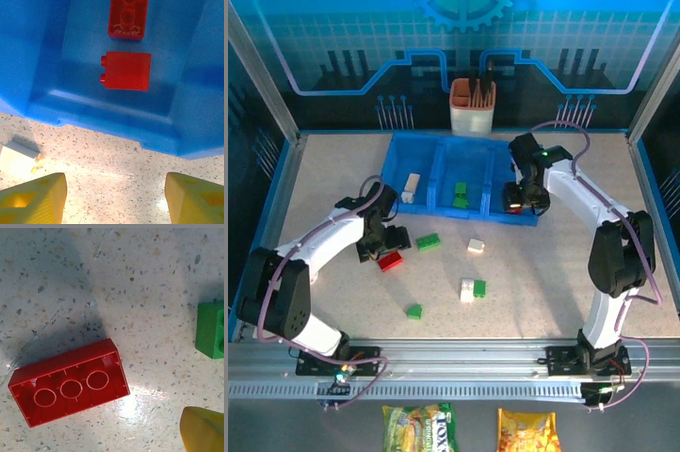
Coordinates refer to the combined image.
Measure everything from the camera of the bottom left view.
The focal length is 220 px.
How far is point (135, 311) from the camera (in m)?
0.14
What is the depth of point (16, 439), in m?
0.16
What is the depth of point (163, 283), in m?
0.13
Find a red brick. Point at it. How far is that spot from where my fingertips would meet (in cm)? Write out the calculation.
Where the fingertips would meet: pixel (88, 417), depth ≈ 9.3 cm
Red brick: pixel (68, 389), depth ≈ 12.8 cm
Forward = object depth − fingertip depth = 12.8 − 9.3 = 3.5 cm
Right of the fingertips ≈ -1.1 cm
Down from the fingertips ≈ -0.4 cm
Total distance = √(forward² + right² + down²) = √(3.5² + (-1.1)² + (-0.4)²) = 3.7 cm
